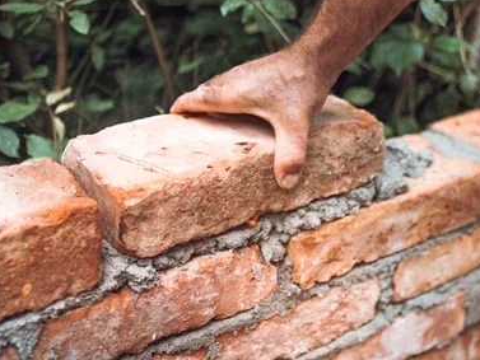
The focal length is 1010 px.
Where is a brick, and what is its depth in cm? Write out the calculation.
Location: (214, 173)
Opposite edges: (87, 191), (382, 148)
Size in the image = √((382 - 87)² + (191 - 148)²) = 298 px
True size ≈ 23.6 cm
Distance = focal length × true size / size in the image = 1010 × 23.6 / 298 = 80.0 cm
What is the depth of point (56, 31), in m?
1.081
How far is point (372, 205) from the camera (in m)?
0.888
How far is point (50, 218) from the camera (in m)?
0.726
